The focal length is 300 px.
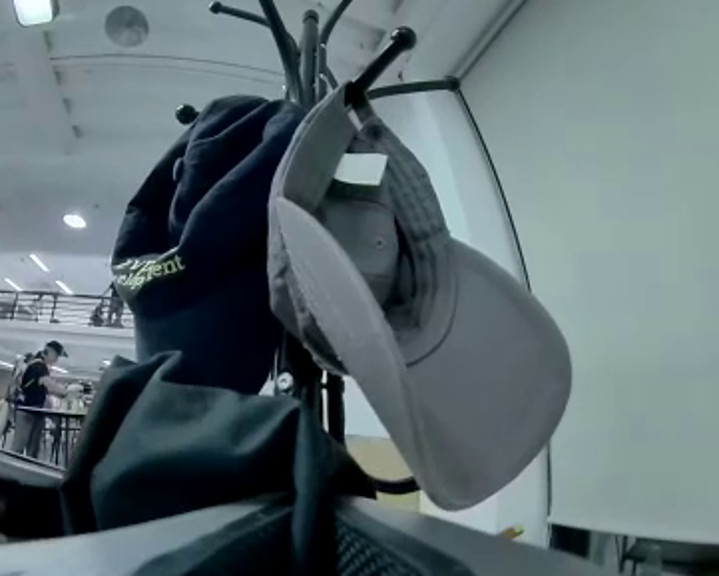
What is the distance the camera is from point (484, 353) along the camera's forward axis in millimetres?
155

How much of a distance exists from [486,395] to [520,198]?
1115 millimetres

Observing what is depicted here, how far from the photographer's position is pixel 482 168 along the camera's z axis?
3.794 feet

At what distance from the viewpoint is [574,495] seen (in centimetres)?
64.1

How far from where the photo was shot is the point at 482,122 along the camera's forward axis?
49.24 inches

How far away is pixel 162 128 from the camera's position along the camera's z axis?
68.57 inches

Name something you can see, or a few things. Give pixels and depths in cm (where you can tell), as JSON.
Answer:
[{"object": "dark cloth", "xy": [196, 433]}, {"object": "grey cap", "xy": [443, 333], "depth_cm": 17.3}]

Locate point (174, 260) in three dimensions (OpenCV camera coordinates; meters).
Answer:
(-0.104, -0.019, 0.152)

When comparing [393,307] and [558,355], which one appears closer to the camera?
[558,355]

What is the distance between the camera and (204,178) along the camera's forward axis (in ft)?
0.615

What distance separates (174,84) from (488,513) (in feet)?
8.218

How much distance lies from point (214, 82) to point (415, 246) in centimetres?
204.4

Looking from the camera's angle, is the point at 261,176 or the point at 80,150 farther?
the point at 80,150

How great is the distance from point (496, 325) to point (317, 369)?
11.2 centimetres

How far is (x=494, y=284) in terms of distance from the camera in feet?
0.585

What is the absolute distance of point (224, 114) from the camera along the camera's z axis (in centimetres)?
21.2

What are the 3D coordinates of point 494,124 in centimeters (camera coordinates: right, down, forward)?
(56.5, -68.5, 118.6)
